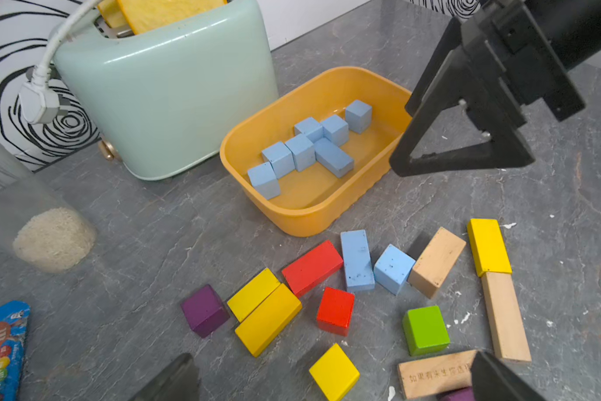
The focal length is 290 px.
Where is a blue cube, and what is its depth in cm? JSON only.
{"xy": [393, 268], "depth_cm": 28.6}
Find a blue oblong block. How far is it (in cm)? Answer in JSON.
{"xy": [357, 261], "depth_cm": 30.8}
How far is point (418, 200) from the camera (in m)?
0.371
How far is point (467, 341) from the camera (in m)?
0.274
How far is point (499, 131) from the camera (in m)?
0.150
